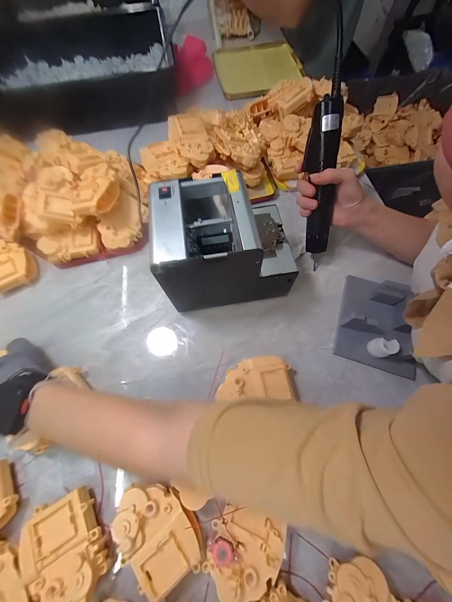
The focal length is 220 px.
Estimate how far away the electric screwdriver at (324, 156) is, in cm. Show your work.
Edge pixels: (336, 56), (319, 253)
Actual span parallel to the image plane ≈ 28.4 cm
Span in the image = √((336 - 319)² + (253 - 56)²) = 198 px
Distance = focal length · actual span / span in the image = 220 · 28.4 / 198 = 31.6 cm
